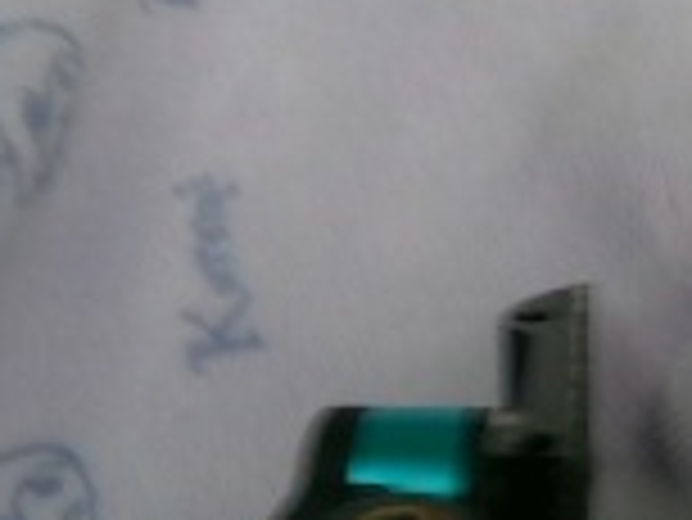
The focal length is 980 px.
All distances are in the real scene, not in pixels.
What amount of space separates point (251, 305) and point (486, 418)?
3.6 cm

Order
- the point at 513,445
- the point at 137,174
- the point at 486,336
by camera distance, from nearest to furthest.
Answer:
the point at 513,445
the point at 486,336
the point at 137,174

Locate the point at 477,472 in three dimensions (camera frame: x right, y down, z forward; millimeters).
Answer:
(10, 16, 75)

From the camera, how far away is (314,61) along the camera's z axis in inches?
4.89

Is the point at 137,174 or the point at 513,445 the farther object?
the point at 137,174

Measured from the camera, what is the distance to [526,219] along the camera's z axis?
0.345 feet

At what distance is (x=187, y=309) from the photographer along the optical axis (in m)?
0.11

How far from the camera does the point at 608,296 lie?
0.319ft

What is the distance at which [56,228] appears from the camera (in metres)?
0.12

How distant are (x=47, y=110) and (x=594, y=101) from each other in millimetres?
63

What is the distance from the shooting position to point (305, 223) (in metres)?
0.11

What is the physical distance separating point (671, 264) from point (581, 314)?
13mm

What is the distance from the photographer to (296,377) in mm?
103

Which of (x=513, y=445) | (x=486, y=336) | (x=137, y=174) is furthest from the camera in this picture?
(x=137, y=174)

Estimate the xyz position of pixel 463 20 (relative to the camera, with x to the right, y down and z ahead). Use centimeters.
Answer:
(1.5, -2.9, 12.3)

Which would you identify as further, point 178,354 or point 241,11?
point 241,11

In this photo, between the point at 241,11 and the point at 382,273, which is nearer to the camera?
the point at 382,273

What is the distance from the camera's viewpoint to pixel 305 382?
10.3cm

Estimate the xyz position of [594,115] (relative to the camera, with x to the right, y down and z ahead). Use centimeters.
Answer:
(2.8, -1.6, 10.9)

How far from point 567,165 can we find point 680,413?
0.03 metres

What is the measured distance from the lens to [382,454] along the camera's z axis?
79mm
